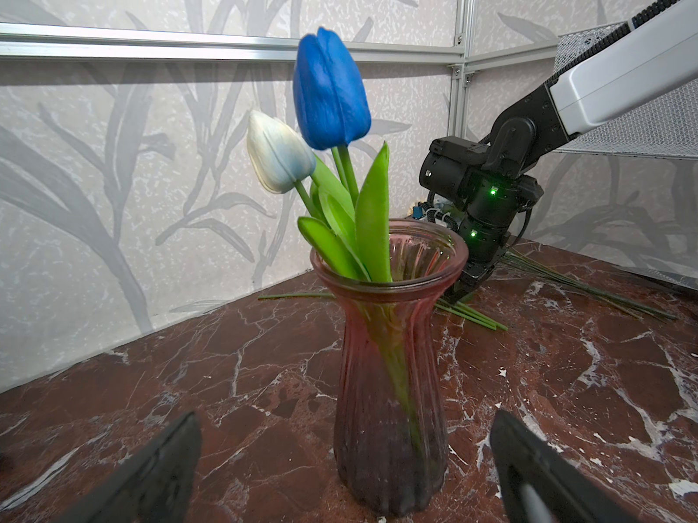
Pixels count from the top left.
- To get my fingers lined up with the upright blue tulip located at (330,90), which way and how far do I move sideways, in inches?
= left by 0.2
- how much do i slide the jaws over and up or down so they're lined up on the white tulip located at (278,154)
[inches]
= left by 1.5, up by 2.5
- How far to go forward till I'm level with the upright blue tulip located at (330,90), in inches? Number only.
= 2.3
- How far above or below the gripper's pointing line is the upright blue tulip located at (330,90) in the wrist camera image, in inches?
= up by 3.6
